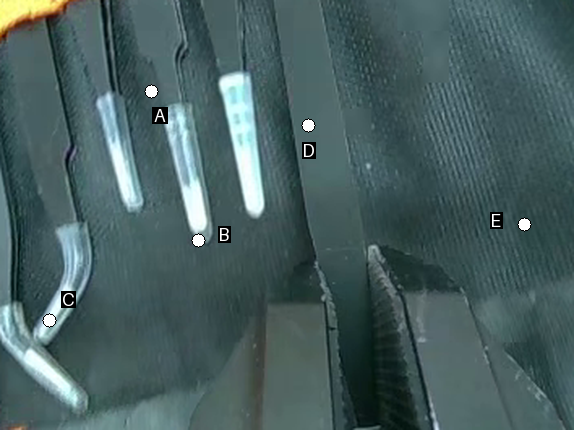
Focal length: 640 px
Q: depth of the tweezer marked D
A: 11.5 cm
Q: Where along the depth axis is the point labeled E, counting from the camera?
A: 10.6 cm
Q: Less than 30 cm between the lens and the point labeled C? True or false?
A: true
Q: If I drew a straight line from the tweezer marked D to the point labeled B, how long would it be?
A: 2.9 cm
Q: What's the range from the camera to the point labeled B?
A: 11.6 cm
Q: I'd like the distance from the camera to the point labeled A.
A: 12.0 cm
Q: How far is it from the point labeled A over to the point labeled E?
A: 7.1 cm
